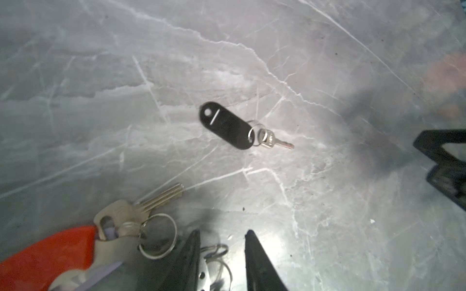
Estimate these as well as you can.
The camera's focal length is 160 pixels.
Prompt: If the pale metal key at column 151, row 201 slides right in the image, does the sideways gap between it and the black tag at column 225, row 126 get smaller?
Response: Yes

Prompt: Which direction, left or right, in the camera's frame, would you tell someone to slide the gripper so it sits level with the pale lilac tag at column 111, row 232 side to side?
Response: Left

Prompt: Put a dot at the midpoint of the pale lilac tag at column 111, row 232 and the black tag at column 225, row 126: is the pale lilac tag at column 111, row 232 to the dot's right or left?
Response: Left

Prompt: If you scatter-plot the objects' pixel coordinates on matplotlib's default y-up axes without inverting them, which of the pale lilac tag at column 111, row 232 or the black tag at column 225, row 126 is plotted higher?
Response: The pale lilac tag

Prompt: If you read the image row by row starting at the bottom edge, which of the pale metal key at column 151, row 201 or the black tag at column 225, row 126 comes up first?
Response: The pale metal key

